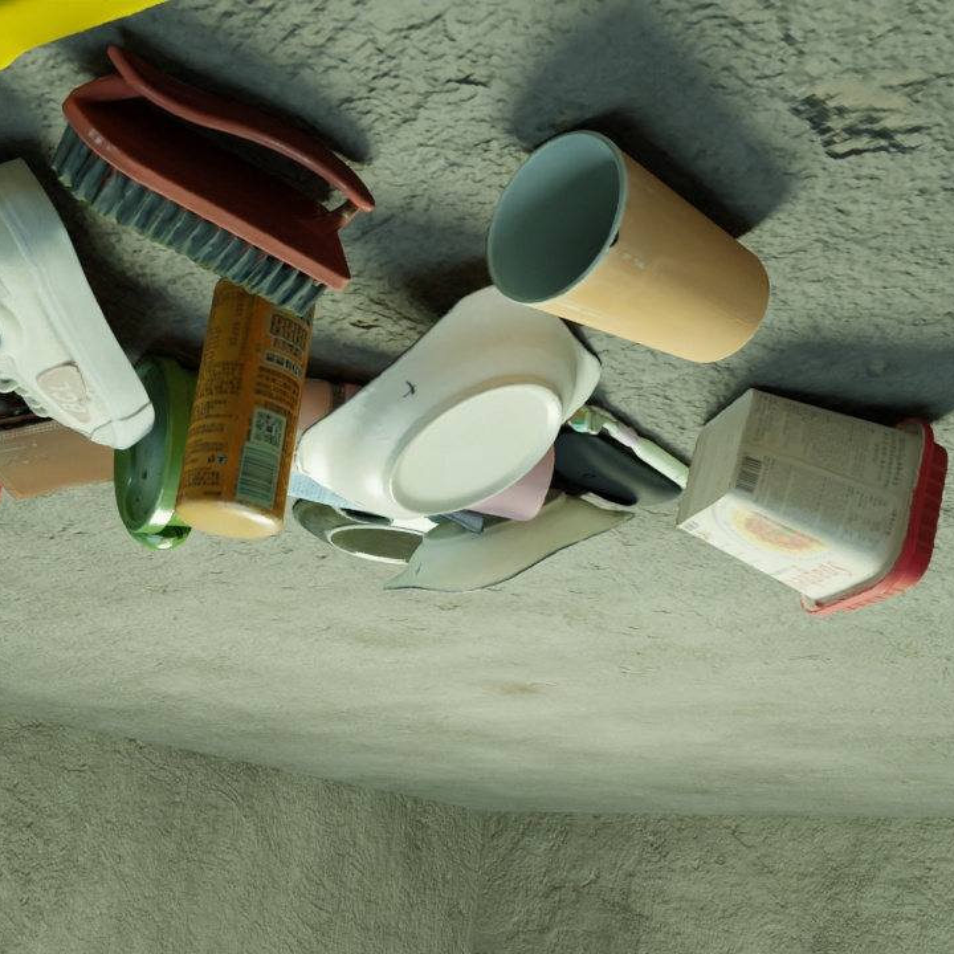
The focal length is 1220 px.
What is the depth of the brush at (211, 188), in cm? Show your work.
Edge pixels: (62, 108), (343, 251)
Physical size across the view ≈ 14.2 cm
Size in the image = √((343 - 62)² + (251 - 108)²) = 315 px
Depth = focal length × physical size / size in the image = 1220 × 14.2 / 315 = 55.0 cm
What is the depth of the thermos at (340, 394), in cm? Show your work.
Edge pixels: (299, 422), (553, 472)
Physical size across the view ≈ 16.9 cm
Size in the image = √((553 - 299)² + (472 - 422)²) = 259 px
Depth = focal length × physical size / size in the image = 1220 × 16.9 / 259 = 79.6 cm
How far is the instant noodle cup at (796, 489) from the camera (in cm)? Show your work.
Edge pixels: (684, 489), (935, 537)
Physical size across the view ≈ 15.8 cm
Size in the image = √((935 - 684)² + (537 - 489)²) = 256 px
Depth = focal length × physical size / size in the image = 1220 × 15.8 / 256 = 75.3 cm
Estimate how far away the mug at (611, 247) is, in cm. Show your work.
Edge pixels: (497, 204), (769, 299)
Physical size across the view ≈ 13.2 cm
Size in the image = √((769 - 497)² + (299 - 204)²) = 288 px
Depth = focal length × physical size / size in the image = 1220 × 13.2 / 288 = 55.9 cm
